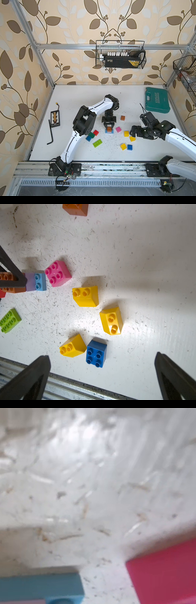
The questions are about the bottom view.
In this picture, how far from the camera is the light blue plate @ (1, 587)?
1) 3.4 inches
2) 2.0 inches
1
Tell me the distance between pixel (10, 587) and pixel (173, 548).
1) 1.4 inches
2) 2.4 inches
3) 3.9 inches
2
How far back from the lens is pixel (173, 548)?
1) 4.1 inches
2) 6.6 inches
1
How much distance separates the camera from pixel (96, 565)?
1) 4.0 inches
2) 7.2 inches
1
